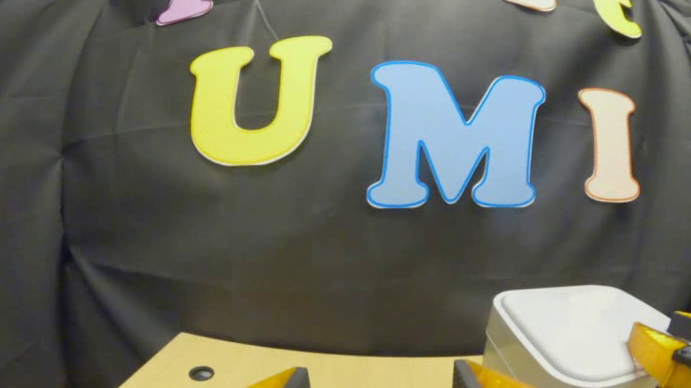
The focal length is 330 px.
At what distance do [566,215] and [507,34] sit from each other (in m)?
0.535

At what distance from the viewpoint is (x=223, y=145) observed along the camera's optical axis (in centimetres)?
69.2

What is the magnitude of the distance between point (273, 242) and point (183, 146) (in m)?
0.349

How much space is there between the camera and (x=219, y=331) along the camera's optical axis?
70.8 cm

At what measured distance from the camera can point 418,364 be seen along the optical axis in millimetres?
634

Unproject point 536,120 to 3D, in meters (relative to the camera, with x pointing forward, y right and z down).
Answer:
(0.636, 0.435, -0.209)

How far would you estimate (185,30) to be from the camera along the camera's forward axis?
72.1 cm

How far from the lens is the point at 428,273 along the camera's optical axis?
2.152 feet

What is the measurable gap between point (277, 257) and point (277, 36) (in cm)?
60.3

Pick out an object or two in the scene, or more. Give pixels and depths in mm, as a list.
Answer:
- bin [572, 342]: 224 mm

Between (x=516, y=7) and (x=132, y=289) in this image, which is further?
(x=132, y=289)

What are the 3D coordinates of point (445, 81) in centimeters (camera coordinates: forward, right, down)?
(65.8, 21.6, -29.3)

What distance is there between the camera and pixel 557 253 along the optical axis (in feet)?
2.045

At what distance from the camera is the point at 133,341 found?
0.742 m

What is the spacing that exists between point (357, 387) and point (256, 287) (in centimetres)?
33.9

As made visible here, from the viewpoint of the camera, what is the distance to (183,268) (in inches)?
27.86

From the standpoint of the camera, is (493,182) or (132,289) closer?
(493,182)
